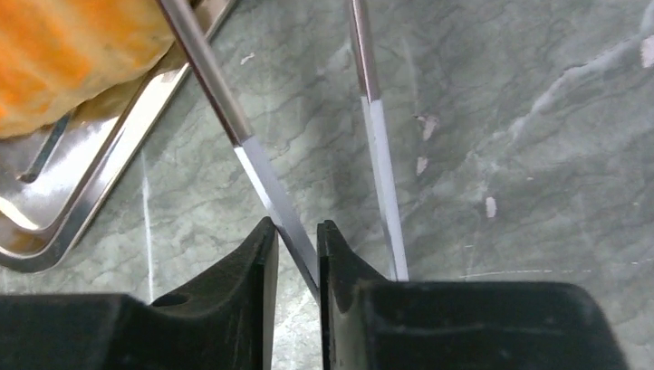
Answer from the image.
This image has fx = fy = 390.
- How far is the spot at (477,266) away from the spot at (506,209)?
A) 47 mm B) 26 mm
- B)
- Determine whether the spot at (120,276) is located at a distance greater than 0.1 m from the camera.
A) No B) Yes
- B)
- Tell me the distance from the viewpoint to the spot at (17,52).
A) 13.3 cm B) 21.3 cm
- A)
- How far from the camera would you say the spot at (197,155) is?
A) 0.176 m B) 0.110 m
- A)
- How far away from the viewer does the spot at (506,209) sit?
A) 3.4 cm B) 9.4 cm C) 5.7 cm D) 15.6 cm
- D)
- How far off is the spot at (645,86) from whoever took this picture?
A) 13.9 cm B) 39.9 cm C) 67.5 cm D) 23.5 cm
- A)
